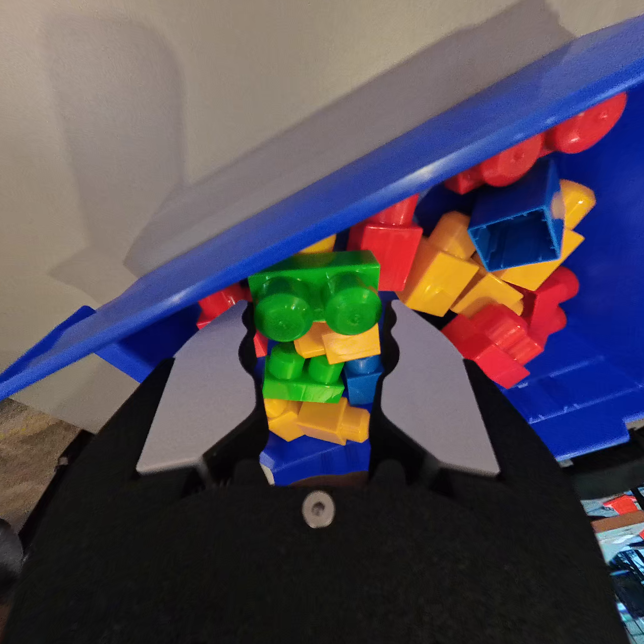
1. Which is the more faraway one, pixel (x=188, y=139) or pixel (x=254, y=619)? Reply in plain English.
It would be pixel (x=188, y=139).
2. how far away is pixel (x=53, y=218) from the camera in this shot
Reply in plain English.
14.7cm or so.
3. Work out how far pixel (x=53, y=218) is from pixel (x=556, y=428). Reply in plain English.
My estimate is 33.6cm.
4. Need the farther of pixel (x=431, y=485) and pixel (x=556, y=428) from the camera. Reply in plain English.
Probably pixel (x=556, y=428).
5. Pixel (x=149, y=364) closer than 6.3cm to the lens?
No.
